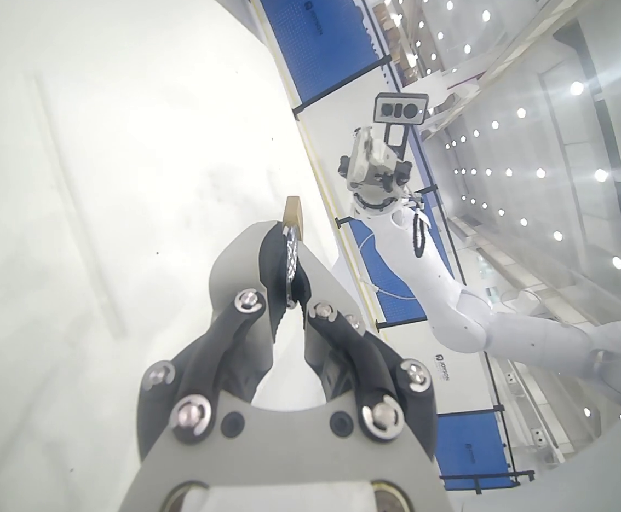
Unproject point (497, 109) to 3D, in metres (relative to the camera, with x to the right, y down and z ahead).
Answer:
(3.993, -3.122, 5.447)

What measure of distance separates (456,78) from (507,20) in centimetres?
146.6

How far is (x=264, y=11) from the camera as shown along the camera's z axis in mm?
2642

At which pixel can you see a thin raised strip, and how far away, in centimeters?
(80, 213), 16.4 centimeters

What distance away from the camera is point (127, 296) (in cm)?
18.3

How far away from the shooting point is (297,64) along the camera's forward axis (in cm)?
276.0

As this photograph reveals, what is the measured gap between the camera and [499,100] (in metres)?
5.329

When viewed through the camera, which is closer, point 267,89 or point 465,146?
point 267,89

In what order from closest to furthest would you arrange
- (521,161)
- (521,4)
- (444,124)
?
(521,4)
(521,161)
(444,124)

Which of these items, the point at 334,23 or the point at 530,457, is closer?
the point at 334,23

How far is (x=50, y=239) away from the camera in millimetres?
145

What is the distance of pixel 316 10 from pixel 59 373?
354.1 centimetres

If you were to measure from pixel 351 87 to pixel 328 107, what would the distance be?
30.9 centimetres

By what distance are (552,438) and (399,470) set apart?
6261 mm

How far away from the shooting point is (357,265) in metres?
3.351

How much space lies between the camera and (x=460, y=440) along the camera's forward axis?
11.868 feet

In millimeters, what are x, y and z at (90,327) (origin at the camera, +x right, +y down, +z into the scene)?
(-140, 47, 156)

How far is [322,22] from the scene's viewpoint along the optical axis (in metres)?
2.542
